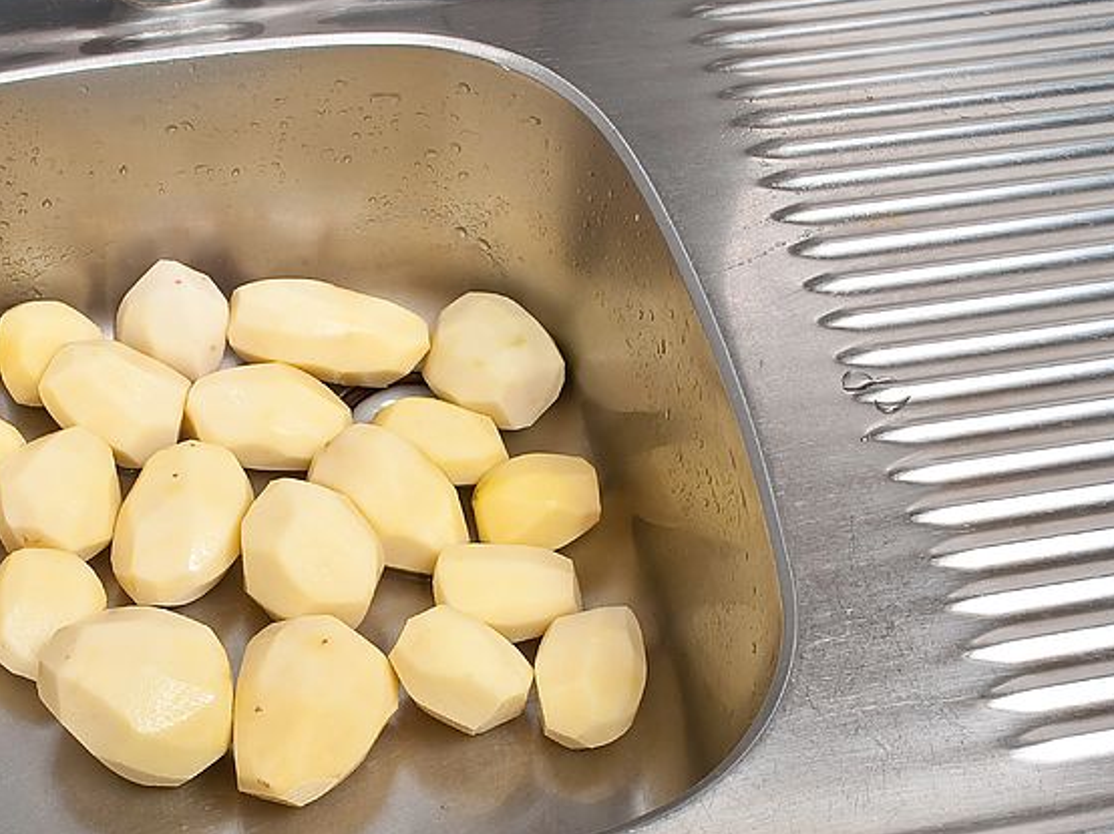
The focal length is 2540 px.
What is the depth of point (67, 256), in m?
1.09
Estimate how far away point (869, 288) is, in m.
0.96
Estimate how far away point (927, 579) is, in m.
0.87
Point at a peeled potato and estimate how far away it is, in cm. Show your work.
Pixel: (326, 330)
Endpoints: (230, 310), (425, 350)
Size in the image = sqrt((425 - 230)**2 + (350 - 310)**2) = 199 px
Physical size ~ 8.3 cm
Distance = focal length * physical size / size in the image = 2540 * 8.3 / 199 = 105.9 cm
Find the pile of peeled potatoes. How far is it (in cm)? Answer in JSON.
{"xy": [224, 521], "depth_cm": 100.4}
